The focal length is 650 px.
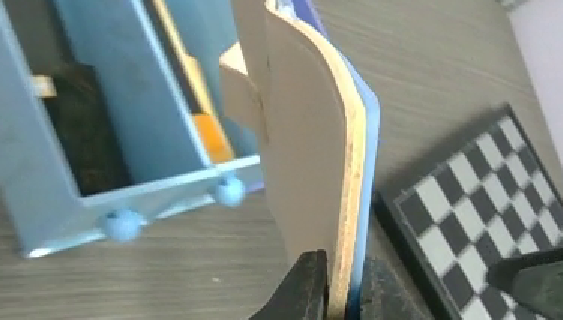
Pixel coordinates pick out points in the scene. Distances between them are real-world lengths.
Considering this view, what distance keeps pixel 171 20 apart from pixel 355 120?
0.32m

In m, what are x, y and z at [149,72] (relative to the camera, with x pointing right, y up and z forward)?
(-0.068, 0.045, 0.352)

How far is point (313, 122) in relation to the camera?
147mm

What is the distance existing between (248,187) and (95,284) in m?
0.12

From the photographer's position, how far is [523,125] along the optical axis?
2.624 feet

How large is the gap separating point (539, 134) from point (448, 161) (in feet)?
0.98

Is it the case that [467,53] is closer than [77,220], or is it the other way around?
[77,220]

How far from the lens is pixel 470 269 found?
1.799 ft

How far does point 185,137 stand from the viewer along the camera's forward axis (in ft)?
1.12

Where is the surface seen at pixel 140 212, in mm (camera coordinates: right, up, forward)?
(-72, -28, 344)

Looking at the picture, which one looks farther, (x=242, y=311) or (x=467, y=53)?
(x=467, y=53)

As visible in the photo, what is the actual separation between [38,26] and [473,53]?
0.57 metres

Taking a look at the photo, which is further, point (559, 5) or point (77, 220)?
point (559, 5)

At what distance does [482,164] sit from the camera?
642mm

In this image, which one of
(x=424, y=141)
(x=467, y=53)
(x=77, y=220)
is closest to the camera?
(x=77, y=220)

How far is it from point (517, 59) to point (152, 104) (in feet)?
2.21

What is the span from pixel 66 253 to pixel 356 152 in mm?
261

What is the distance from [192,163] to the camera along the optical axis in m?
0.34

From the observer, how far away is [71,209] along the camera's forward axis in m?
0.29

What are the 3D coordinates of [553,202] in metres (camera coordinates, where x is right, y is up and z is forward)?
(0.314, -0.048, 0.718)

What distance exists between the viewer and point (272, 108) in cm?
17.3

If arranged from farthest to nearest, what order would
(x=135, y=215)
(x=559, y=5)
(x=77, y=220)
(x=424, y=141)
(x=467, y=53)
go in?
(x=559, y=5)
(x=467, y=53)
(x=424, y=141)
(x=135, y=215)
(x=77, y=220)

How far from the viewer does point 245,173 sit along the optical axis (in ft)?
1.24
